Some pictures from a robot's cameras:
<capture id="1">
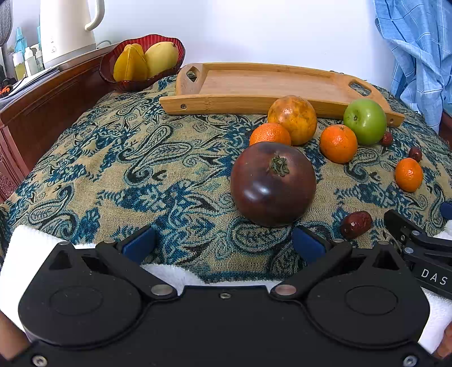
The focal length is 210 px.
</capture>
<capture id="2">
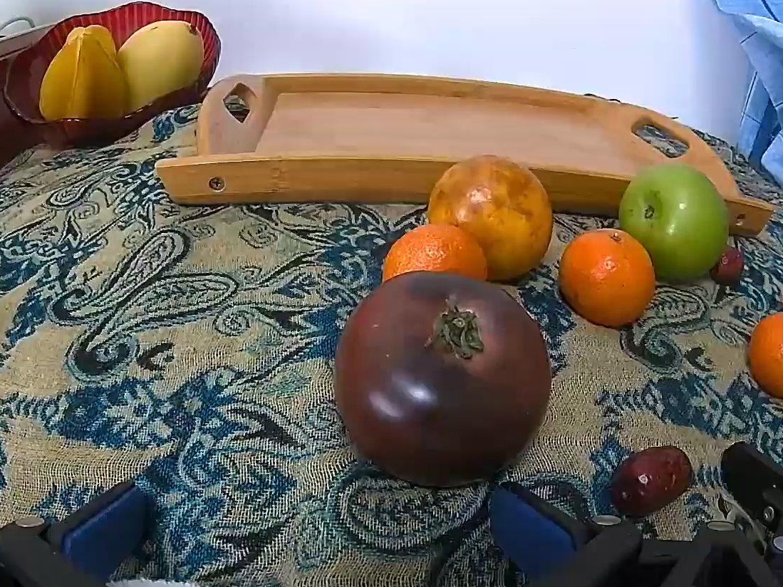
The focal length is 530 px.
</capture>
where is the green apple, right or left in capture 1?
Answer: right
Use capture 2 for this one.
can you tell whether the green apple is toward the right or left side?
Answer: right
